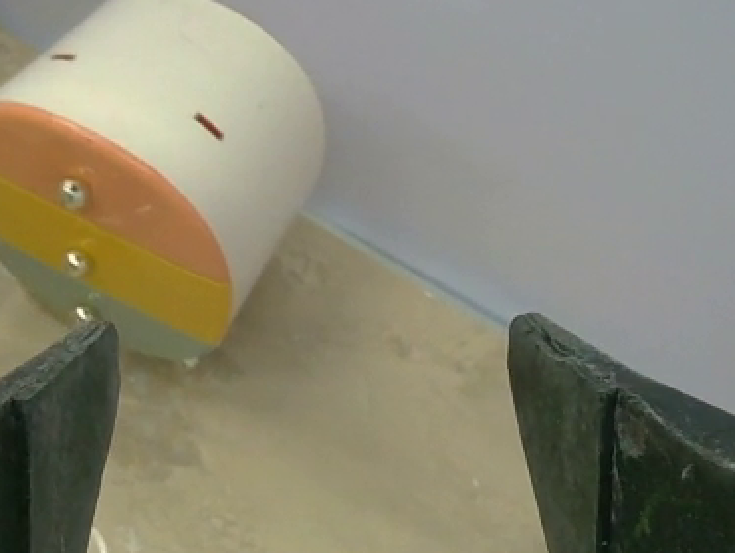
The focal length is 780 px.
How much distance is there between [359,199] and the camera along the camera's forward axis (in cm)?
76.6

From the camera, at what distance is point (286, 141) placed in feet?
1.842

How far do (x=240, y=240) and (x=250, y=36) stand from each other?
0.154m

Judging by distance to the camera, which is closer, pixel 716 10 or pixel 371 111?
pixel 716 10

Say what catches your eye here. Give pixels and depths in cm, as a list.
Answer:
- drum (141,185): 47.1 cm

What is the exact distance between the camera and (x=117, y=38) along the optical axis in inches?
20.50

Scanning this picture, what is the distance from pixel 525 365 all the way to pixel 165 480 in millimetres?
527

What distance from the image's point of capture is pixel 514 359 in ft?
0.483

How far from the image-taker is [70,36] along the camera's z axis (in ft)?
1.757

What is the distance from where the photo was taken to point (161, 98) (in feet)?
1.622

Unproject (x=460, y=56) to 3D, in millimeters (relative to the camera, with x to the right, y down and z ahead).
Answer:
(72, -172, 606)

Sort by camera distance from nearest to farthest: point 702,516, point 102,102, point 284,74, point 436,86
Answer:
point 702,516, point 102,102, point 284,74, point 436,86

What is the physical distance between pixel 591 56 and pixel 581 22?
0.027 meters

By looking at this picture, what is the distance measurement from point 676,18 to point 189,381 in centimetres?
46.3

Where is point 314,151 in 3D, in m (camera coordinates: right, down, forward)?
(-0.043, -0.098, 0.608)

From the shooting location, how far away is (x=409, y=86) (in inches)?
25.51

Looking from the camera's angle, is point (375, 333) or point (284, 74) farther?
point (375, 333)

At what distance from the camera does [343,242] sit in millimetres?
782
